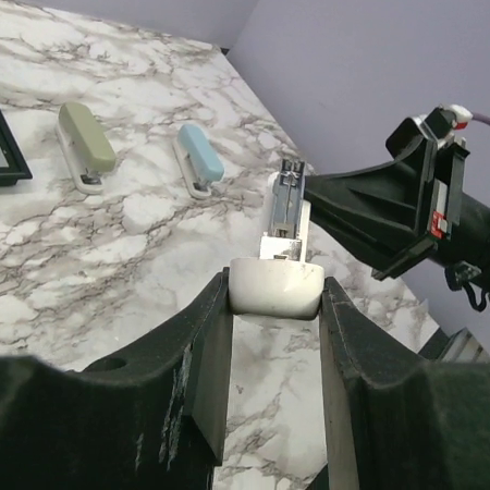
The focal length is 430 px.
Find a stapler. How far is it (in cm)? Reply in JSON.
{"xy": [89, 155], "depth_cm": 41.8}
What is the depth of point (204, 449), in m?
0.096
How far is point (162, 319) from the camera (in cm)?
40.9
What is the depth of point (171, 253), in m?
0.467
